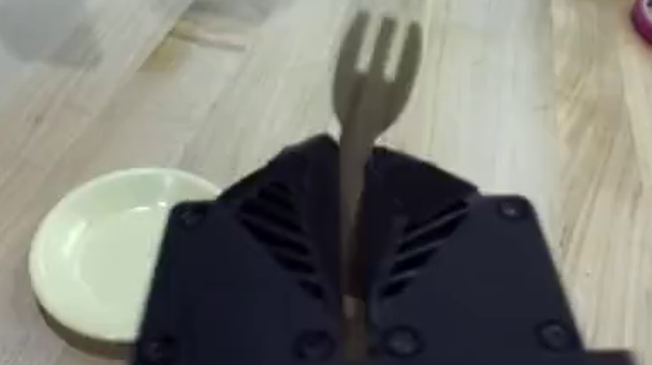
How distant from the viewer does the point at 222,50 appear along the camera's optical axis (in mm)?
351

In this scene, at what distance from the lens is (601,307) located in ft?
0.886

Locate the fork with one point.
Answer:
(373,101)

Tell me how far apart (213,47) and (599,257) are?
229mm

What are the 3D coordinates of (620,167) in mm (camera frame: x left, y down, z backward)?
(-158, -8, -332)

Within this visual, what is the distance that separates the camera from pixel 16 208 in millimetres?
263

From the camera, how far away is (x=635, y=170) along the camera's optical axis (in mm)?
333

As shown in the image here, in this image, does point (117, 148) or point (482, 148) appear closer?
point (117, 148)

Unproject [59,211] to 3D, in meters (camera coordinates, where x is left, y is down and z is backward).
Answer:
(0.104, 0.011, -0.251)

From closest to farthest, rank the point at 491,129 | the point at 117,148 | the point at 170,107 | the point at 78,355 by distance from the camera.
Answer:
the point at 78,355, the point at 117,148, the point at 170,107, the point at 491,129

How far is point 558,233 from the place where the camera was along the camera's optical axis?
29.5 centimetres

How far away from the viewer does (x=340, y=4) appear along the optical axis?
15.78 inches

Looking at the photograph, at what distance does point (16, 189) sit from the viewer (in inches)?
10.57

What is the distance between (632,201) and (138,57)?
269 millimetres

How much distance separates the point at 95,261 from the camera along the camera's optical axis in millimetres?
245

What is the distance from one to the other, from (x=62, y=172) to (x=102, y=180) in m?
0.027

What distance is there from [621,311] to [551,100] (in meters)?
0.140

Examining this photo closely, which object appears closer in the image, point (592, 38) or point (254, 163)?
point (254, 163)
